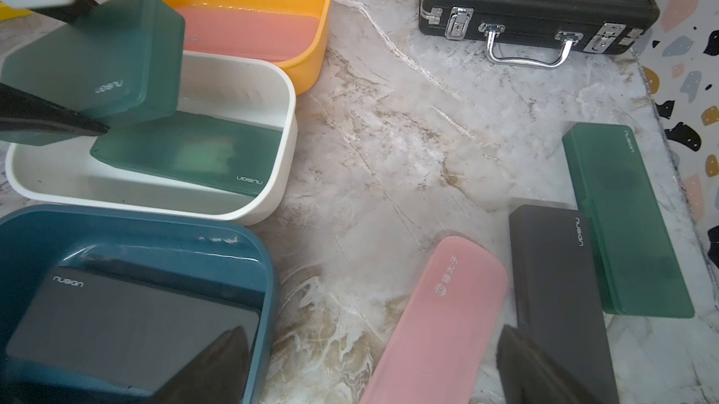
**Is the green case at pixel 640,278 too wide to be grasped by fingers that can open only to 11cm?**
Nope.

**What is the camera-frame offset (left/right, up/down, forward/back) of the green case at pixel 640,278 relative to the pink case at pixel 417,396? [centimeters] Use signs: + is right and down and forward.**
[22.1, -8.2, 3.4]

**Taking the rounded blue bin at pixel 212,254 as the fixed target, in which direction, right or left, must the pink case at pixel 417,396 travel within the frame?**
left

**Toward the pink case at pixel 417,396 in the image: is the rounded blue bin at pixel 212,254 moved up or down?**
down

